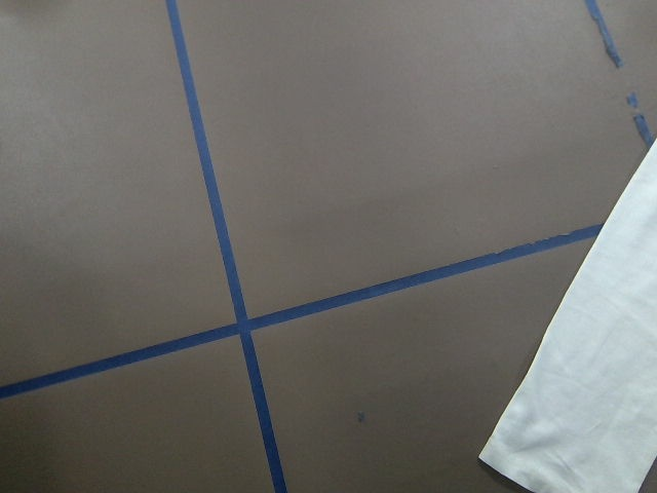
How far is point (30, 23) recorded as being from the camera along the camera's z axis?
48.2 cm

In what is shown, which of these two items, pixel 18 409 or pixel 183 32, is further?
pixel 183 32

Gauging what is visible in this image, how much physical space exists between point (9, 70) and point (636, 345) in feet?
2.103

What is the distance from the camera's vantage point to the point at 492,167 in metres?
0.442

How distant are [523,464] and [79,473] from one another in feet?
1.217

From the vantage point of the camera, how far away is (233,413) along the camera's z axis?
1.338ft

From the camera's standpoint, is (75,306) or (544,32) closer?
(75,306)

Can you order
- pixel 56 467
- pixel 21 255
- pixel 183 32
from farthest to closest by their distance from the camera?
pixel 183 32 → pixel 21 255 → pixel 56 467

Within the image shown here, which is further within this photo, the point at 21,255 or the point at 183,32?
the point at 183,32

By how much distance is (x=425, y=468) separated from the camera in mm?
396

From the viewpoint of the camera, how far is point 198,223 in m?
0.439

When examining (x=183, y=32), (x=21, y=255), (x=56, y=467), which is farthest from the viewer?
(x=183, y=32)

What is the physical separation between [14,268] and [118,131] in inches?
6.20

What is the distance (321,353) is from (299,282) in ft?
0.214

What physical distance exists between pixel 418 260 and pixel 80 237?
310 mm

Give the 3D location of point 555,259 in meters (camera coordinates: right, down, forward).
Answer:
(0.202, 0.009, 0.424)

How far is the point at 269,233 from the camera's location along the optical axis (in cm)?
43.6

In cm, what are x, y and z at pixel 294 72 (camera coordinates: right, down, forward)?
(-3.4, -17.2, 46.4)

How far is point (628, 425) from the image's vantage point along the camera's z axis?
396 millimetres

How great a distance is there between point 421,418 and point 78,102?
43.5cm

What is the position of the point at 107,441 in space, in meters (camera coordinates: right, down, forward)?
(-0.189, 0.164, 0.406)

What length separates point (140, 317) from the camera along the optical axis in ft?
1.394

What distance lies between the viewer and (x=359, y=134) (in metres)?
0.451
